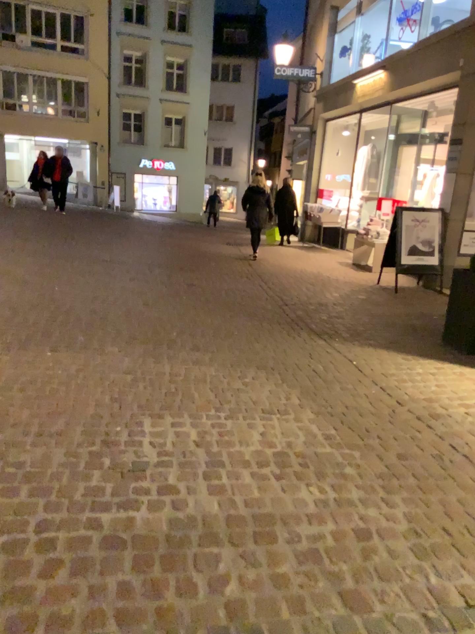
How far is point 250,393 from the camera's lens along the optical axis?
3346 millimetres

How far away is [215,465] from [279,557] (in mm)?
633

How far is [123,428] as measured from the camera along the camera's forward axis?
270 cm

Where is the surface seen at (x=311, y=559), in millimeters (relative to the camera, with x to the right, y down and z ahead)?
(273, 906, 1893)

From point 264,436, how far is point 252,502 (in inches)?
24.8

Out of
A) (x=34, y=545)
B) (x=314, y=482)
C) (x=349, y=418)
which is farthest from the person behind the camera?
(x=349, y=418)

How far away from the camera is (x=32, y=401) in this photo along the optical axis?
287 centimetres

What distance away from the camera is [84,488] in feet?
7.09

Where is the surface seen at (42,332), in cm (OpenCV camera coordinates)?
(-148, 17, 397)

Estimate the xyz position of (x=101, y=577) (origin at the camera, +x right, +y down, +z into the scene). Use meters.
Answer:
(-0.44, 0.87, 1.71)

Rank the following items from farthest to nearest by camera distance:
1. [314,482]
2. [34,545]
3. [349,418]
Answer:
[349,418], [314,482], [34,545]

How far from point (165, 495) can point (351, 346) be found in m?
2.71

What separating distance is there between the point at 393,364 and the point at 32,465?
2835mm

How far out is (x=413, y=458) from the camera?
8.94ft

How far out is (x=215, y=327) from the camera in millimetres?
4684

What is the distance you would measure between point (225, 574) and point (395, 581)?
604 mm

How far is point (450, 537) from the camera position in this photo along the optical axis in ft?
6.92

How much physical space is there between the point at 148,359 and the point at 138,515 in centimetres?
177

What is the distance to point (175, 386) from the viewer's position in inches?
131

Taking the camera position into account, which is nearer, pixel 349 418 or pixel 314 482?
pixel 314 482

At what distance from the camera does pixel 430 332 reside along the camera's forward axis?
4.95 metres
